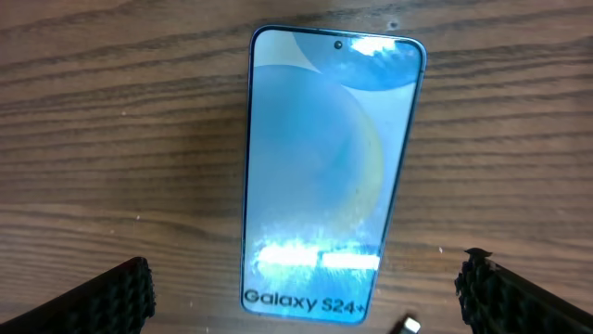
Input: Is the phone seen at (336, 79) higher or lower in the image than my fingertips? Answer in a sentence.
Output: The phone seen at (336, 79) is higher in the image.
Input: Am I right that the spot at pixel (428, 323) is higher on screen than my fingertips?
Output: No.
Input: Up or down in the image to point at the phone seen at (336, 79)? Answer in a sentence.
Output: To point right at the phone, the image-frame shift for the gripper is up.
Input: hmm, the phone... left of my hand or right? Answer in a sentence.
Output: Relative to the gripper, the phone is on the right.
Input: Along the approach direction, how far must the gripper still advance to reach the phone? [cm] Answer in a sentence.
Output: The gripper's remaining advance to be level with the phone is 6.4 cm.
